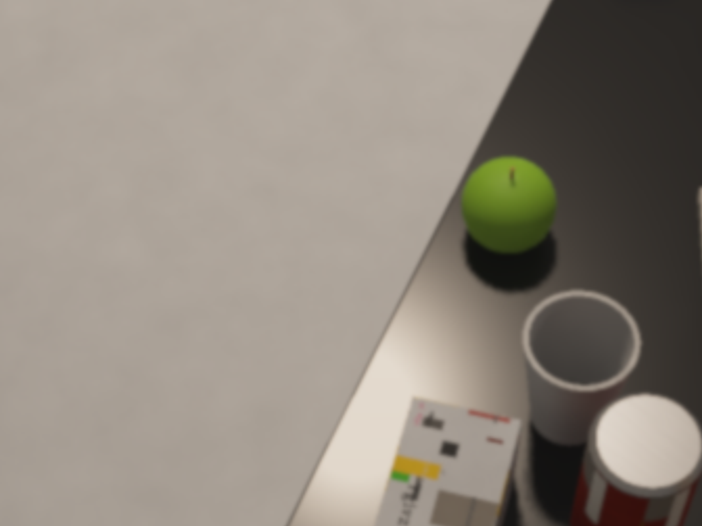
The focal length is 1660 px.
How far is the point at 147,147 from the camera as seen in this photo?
2.052m

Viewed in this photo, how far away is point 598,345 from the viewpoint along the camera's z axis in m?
1.032

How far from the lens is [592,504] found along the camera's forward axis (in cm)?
93.3

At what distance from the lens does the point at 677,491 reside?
892 millimetres

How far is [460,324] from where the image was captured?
1.097 m

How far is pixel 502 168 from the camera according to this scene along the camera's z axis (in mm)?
1099

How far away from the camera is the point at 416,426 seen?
38.40 inches
